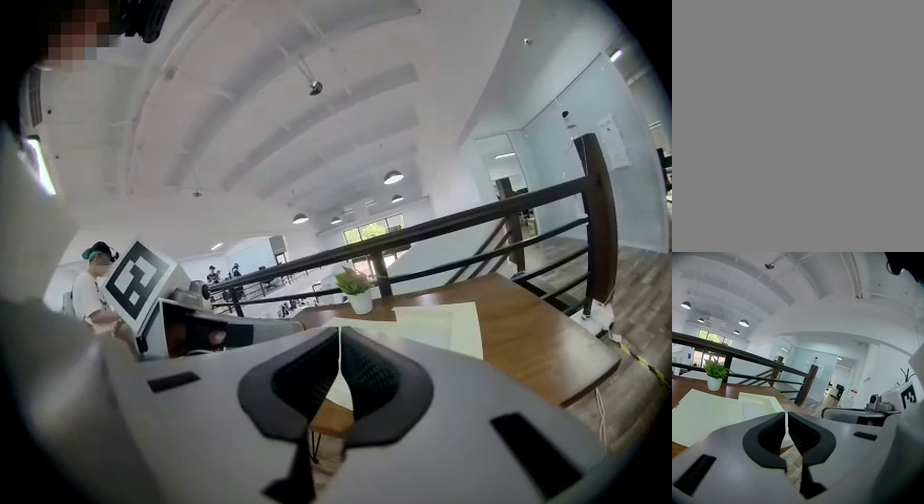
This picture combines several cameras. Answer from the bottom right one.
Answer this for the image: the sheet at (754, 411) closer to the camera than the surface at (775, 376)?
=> yes
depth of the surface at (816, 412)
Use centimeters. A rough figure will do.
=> 238 cm
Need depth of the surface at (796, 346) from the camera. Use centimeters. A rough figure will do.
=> 449 cm
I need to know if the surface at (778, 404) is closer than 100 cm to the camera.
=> yes
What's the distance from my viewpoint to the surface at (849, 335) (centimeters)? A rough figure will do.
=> 141 cm
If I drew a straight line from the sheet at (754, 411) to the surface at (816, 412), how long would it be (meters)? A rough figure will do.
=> 2.42 m
